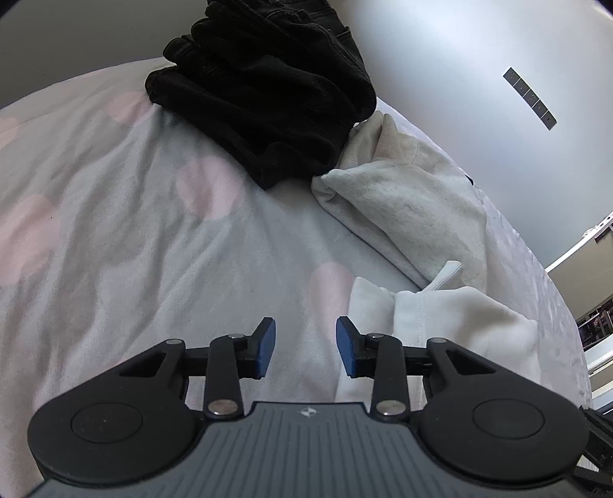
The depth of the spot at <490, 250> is 52.9cm.
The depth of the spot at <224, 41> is 22.2cm.
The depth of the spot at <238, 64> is 23.4cm.
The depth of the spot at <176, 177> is 21.9cm.
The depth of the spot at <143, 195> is 19.3cm.
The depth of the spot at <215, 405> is 5.9cm.
